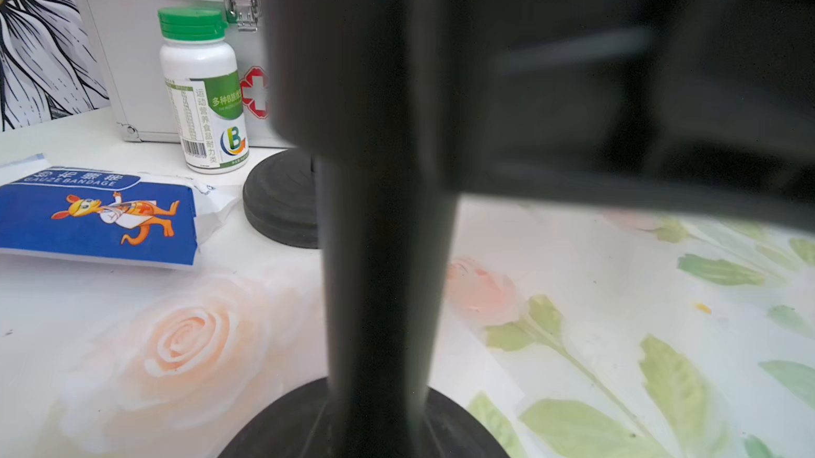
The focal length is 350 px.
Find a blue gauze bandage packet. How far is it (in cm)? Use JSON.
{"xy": [25, 207], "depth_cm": 18.1}
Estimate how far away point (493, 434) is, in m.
0.142
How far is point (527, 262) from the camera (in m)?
0.227
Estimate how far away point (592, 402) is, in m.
0.155
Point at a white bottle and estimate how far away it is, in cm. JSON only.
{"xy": [195, 55], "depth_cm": 24.3}
